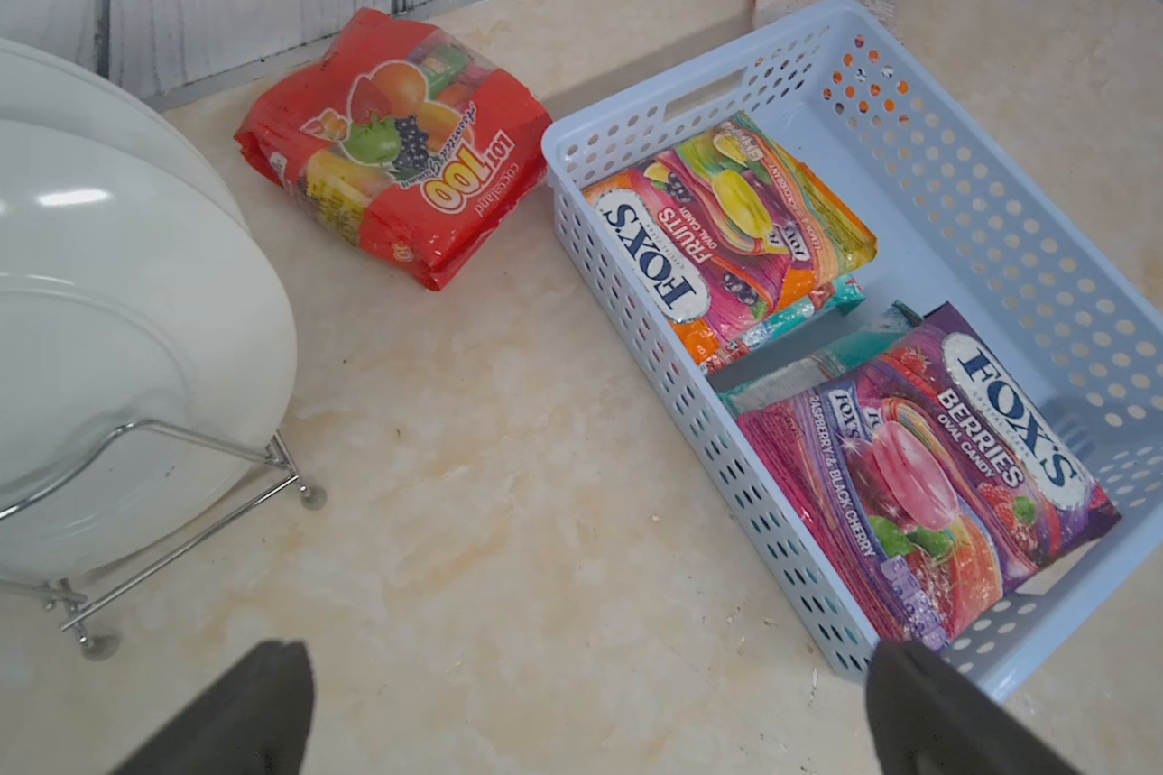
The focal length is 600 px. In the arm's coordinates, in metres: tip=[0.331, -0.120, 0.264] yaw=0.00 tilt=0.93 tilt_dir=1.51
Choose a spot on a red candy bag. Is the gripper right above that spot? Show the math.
Red candy bag: at (397, 136)
Where the gripper would land: (532, 639)
Gap right in the image ≈ -0.091 m
Gap up in the image ≈ 0.261 m
Image right, in the arm's axes = (cos(yaw), sin(yaw)) = (cos(0.00), sin(0.00)) = (1.000, 0.000)
Image up, in the arm's axes = (-sin(yaw), cos(yaw)) = (0.000, 1.000)
Move = gap right × image right + gap up × image up = -0.091 × (1.000, 0.000) + 0.261 × (0.000, 1.000) = (-0.091, 0.261) m
Goal = tip + move = (0.331, -0.120) + (-0.091, 0.261) = (0.240, 0.141) m
Length of the move = √((-0.091)² + 0.261²) = 0.276 m
Lined up (within 0.02 m)? 0.276 ≥ 0.02, so no
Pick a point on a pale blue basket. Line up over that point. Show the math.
Pale blue basket: at (980, 245)
Where the gripper would land: (532, 639)
Gap right in the image ≈ 0.288 m
Gap up in the image ≈ 0.217 m
Image right, in the arm's axes = (cos(yaw), sin(yaw)) = (cos(0.00), sin(0.00)) = (1.000, 0.000)
Image up, in the arm's axes = (-sin(yaw), cos(yaw)) = (0.000, 1.000)
Move = gap right × image right + gap up × image up = 0.288 × (1.000, 0.000) + 0.217 × (0.000, 1.000) = (0.288, 0.217) m
Goal = tip + move = (0.331, -0.120) + (0.288, 0.217) = (0.619, 0.097) m
Length of the move = √(0.288² + 0.217²) = 0.361 m
Already lined up (within 0.02 m)? 0.361 ≥ 0.02, so no
